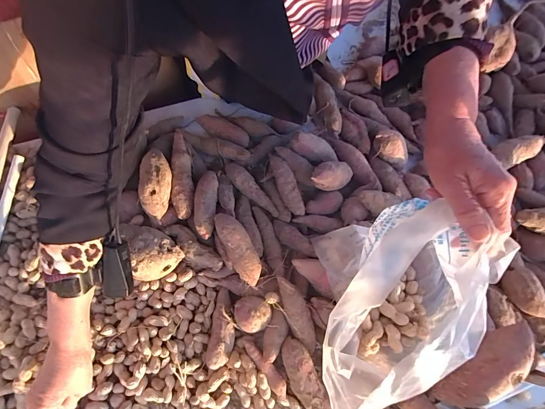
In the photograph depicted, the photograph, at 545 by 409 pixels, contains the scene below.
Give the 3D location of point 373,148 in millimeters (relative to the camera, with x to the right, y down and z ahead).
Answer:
(186, -106, 595)

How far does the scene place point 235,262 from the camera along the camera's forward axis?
472 millimetres

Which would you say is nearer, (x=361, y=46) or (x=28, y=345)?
(x=28, y=345)

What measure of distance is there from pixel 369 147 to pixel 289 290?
31.4cm

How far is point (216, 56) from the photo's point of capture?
0.271 meters

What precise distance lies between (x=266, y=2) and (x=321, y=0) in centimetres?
9.3

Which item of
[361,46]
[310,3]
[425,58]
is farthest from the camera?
[361,46]

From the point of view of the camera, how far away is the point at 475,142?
12.50 inches

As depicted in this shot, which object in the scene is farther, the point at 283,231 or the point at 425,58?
the point at 283,231

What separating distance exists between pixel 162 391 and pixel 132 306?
0.441ft

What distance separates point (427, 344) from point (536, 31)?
0.796 m

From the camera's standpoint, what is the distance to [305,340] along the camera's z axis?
0.488 meters

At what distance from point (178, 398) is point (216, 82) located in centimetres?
45.0

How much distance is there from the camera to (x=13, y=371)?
43.5 centimetres

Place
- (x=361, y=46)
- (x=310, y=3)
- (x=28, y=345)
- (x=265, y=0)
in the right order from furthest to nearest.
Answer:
1. (x=361, y=46)
2. (x=28, y=345)
3. (x=310, y=3)
4. (x=265, y=0)

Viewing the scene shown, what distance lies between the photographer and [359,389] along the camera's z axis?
0.357 m

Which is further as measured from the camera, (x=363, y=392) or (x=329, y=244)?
(x=329, y=244)

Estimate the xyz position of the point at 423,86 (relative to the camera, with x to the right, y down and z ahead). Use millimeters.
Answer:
(170, -135, 366)

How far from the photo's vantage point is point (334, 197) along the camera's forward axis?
568mm

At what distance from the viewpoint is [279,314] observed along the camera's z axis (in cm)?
49.0

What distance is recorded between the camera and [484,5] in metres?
0.324

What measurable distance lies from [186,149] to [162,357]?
34.3 cm

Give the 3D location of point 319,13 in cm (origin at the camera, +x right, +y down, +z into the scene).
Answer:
(4.7, -19.6, 32.1)
